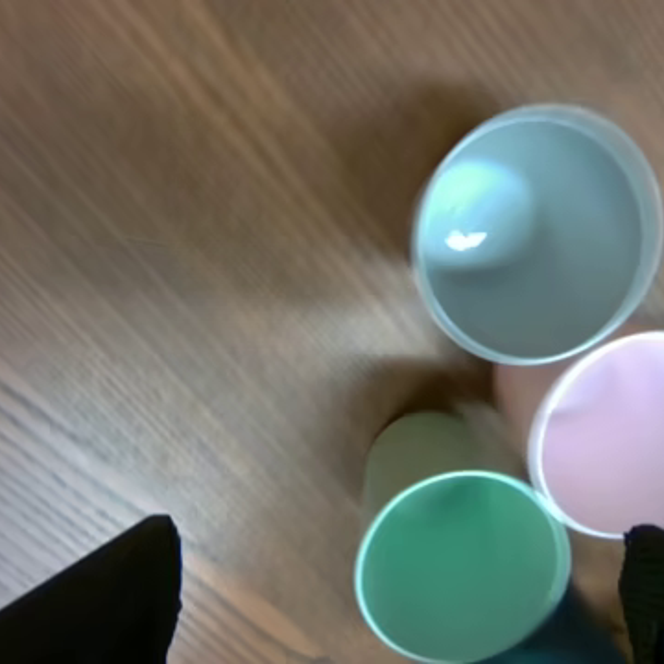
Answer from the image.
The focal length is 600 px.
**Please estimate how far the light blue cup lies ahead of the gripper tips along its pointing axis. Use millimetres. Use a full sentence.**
Depth-wise, along the approach, the light blue cup lies in front of the fingers by 180 millimeters.

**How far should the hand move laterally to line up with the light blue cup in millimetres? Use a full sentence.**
The lateral shift required before the jaws line up with the light blue cup is 56 millimeters to the right.

